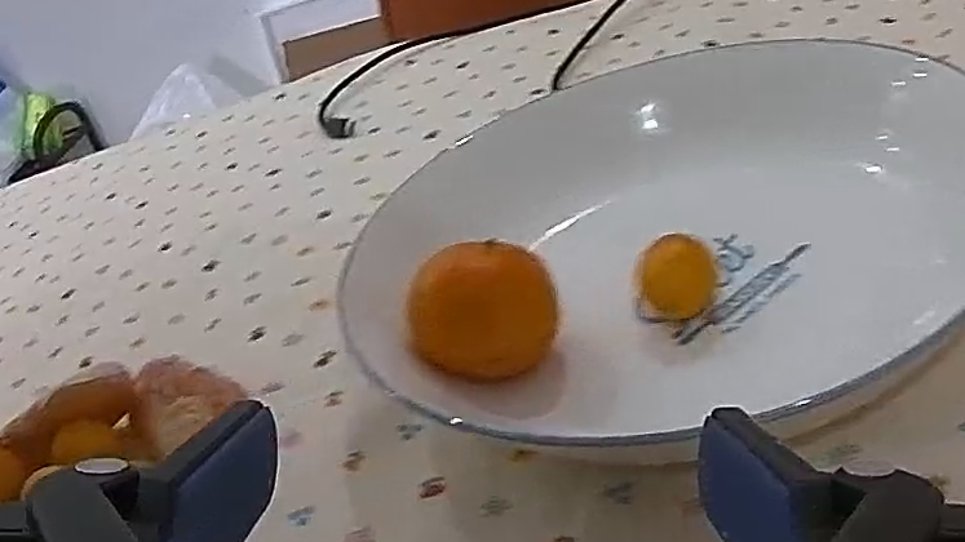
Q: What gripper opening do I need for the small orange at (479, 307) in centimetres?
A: 4.1cm.
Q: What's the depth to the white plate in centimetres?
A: 29.5cm.
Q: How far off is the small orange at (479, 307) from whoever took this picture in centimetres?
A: 25.7cm.
